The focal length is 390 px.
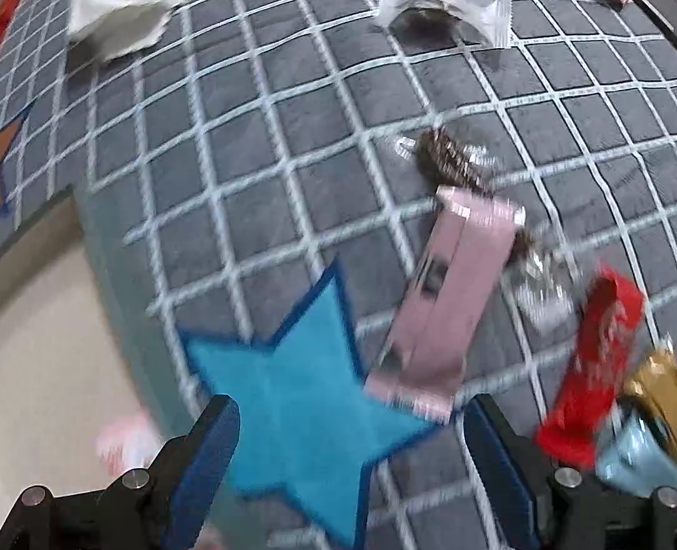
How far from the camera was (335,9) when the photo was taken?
0.194 m

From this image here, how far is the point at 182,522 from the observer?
6.0 cm

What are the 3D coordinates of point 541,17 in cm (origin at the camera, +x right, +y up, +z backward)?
(12.6, 16.8, -18.0)

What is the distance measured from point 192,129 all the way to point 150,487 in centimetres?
17.8

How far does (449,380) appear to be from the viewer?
149 millimetres

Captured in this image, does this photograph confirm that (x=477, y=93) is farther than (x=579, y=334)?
Yes

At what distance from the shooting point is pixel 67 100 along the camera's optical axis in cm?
21.2

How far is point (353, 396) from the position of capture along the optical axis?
0.152 m

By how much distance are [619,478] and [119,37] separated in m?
0.415

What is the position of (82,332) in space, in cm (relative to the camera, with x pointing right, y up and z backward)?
(-13.7, -2.8, -17.1)

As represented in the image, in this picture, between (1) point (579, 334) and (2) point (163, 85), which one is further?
(2) point (163, 85)

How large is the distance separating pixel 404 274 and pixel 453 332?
0.103ft

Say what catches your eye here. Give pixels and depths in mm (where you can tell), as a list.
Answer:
- white box [28,350]: 175 mm
- dark clear-wrapped bar [451,160]
- light blue bar [636,457]: 128 mm
- clear wrapped snack [441,10]
- red bar [598,357]: 135 mm
- pink bar [441,306]: 155 mm

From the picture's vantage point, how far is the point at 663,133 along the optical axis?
15.8 centimetres

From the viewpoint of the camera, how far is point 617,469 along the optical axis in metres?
0.129

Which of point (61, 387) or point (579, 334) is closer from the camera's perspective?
point (579, 334)

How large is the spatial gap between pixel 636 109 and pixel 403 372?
0.673 feet

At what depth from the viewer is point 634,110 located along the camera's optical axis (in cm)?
16.2
